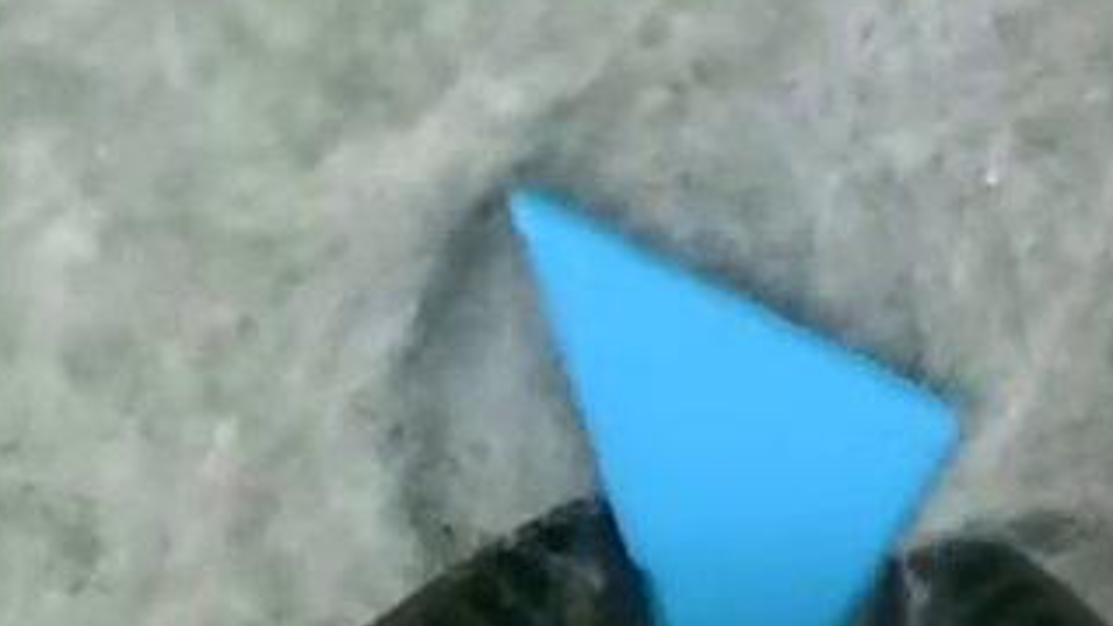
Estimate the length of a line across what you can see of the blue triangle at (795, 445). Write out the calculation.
True size ≈ 2.5 cm
Edge pixels: (611, 507), (943, 396)
Apparent size = √((943 - 611)² + (507 - 396)²) = 350 px
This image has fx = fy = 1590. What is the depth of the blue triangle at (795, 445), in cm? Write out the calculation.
Depth = focal length × true size / apparent size = 1590 × 2.5 / 350 = 11.4 cm
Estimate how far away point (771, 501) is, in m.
0.111
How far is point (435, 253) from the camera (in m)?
0.110
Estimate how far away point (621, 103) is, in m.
0.109
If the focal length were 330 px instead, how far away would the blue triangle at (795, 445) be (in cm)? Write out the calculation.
Depth = focal length × true size / apparent size = 330 × 2.5 / 350 = 2.4 cm
